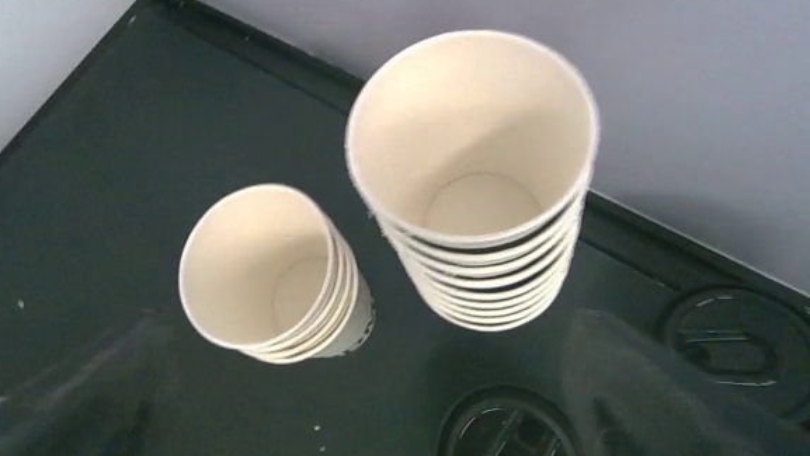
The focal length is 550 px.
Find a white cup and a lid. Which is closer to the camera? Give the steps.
White cup: pixel (470, 136), depth ≈ 26.8 cm
Lid: pixel (506, 435), depth ≈ 30.1 cm
Compare the depths: 26.8 < 30.1
Answer: white cup
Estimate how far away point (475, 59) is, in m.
0.23
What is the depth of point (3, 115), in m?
0.61
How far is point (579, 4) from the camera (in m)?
0.29
